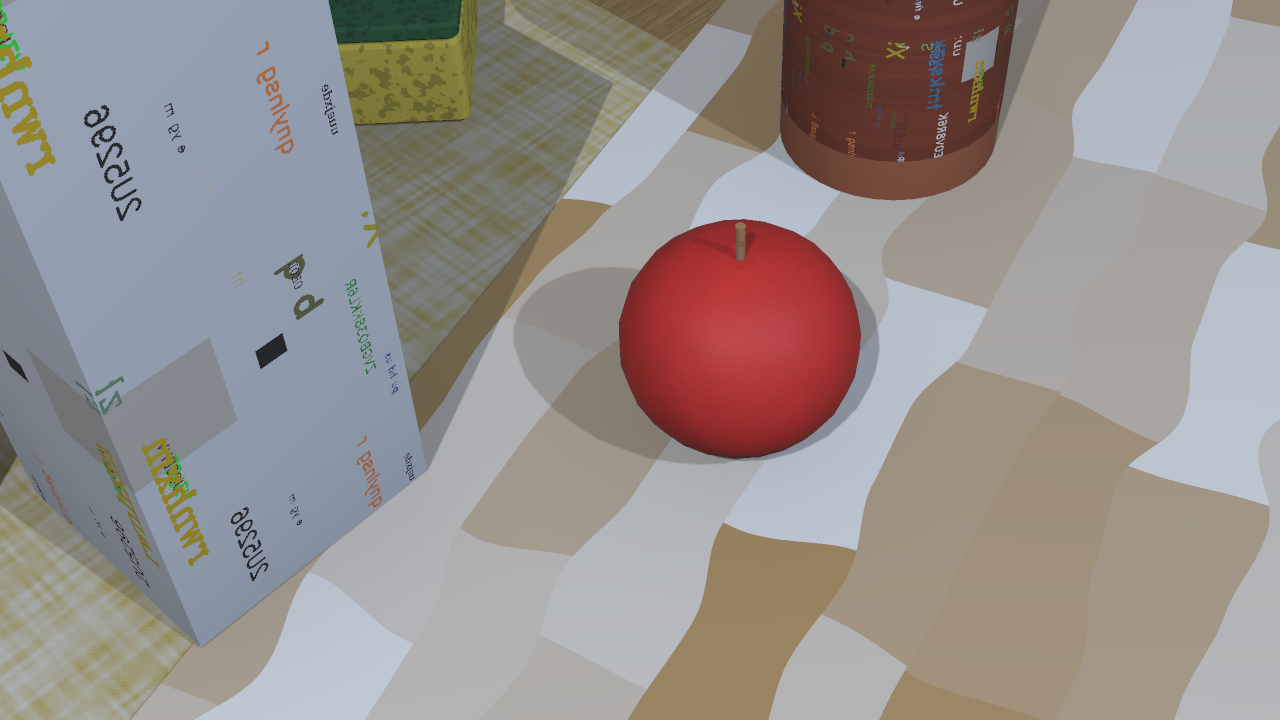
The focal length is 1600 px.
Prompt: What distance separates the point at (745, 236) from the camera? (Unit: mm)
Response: 378 millimeters.

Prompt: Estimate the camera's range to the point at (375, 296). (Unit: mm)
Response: 364 millimeters.

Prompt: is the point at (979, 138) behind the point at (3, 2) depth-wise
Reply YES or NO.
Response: YES.

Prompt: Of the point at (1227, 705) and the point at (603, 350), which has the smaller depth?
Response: The point at (1227, 705).

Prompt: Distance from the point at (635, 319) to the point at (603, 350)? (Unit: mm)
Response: 53 millimeters.

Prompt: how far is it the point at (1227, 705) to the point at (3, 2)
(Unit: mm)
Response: 289 millimeters.

